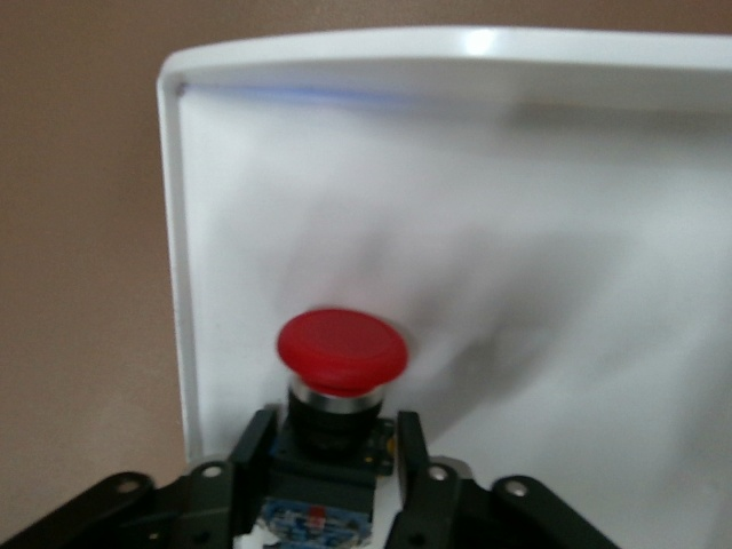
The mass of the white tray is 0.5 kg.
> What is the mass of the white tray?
The white tray has a mass of 0.5 kg.
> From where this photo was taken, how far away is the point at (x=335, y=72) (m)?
It's roughly 0.100 m from the lens.
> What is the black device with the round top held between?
It is held between the two black gripper fingers.
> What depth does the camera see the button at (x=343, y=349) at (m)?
0.131 m or so.
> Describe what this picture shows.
A black gripper holds a push button with a round red top over a white tray with a raised rim, on a brown surface.
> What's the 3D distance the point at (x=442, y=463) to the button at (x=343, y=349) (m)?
That's roughly 0.042 m.
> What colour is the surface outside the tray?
The surface outside the tray is brown.
